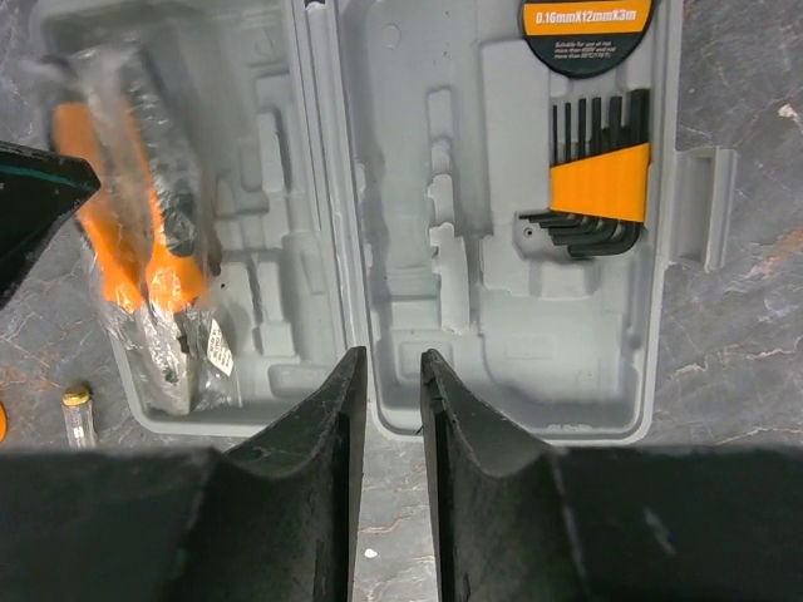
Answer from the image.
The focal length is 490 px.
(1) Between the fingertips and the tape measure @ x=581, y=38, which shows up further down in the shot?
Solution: the fingertips
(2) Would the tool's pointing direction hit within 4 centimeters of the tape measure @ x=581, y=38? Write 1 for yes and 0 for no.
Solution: 0
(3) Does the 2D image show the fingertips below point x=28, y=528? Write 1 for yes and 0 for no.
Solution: 0
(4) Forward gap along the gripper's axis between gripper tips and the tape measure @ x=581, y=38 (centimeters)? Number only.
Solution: 10.7
